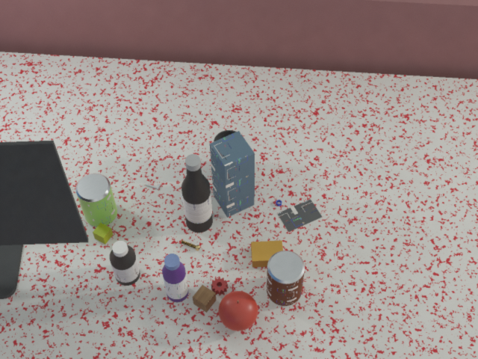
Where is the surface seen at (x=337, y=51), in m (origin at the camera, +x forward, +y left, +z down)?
(1.892, -0.249, -0.325)

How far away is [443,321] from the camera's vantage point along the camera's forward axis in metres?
1.522

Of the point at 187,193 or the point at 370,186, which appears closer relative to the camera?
the point at 187,193

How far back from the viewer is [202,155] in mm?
1769

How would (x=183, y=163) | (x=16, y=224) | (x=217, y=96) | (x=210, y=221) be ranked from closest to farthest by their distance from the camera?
1. (x=16, y=224)
2. (x=210, y=221)
3. (x=183, y=163)
4. (x=217, y=96)

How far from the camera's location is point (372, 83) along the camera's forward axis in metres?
1.890

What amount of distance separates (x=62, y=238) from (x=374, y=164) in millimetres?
730

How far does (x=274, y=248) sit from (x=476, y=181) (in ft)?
1.662

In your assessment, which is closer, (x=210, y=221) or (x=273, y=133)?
(x=210, y=221)

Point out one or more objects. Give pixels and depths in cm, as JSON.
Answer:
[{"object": "can", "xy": [284, 277], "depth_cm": 146.0}, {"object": "box", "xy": [233, 173], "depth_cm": 154.4}]

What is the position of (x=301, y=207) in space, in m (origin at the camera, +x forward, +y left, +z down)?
(1.681, -0.140, 0.063)

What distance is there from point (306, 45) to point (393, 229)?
53.5 centimetres

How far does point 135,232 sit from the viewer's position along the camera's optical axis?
1651 mm

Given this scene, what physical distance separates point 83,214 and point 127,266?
0.230 metres

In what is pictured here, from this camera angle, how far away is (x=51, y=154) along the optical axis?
1.289 metres

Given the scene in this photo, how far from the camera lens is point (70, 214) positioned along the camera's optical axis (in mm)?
1449

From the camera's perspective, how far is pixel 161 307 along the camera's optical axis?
1548 millimetres

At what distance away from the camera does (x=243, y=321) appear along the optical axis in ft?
4.807
